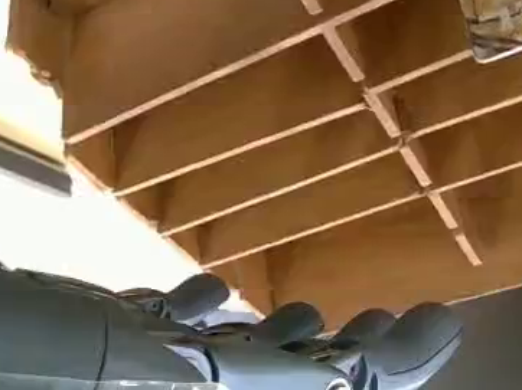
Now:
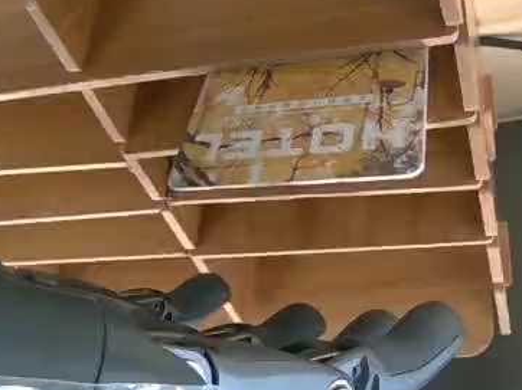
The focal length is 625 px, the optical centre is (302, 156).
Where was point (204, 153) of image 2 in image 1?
[497, 26]
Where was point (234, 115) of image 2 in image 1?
out of view
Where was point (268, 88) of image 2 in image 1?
out of view
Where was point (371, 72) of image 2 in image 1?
out of view
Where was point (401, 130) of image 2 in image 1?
out of view
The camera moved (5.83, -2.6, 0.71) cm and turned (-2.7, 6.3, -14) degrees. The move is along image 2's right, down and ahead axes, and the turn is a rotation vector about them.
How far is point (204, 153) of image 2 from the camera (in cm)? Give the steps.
In image 1: (497, 26)
Lens distortion: small
With the camera's turn undone = (497, 26) rotated by (2.7, -6.3, 14) degrees = (454, 42)
Shift in x = 454 - 204 = 250 px
Pixels from centre = 454 - 302 = 152 px
Depth = (focal length × move right - pixels from centre × move ahead) / shift = (625 × 5.83 - 152 × 0.71) / 250 = (3643.75 - 107.92) / 250 = 3535.83 / 250 = 14.1 cm
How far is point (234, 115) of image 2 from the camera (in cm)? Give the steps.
In image 1: out of view, so can't triangulate
Estimated depth ≈ 15.0 cm
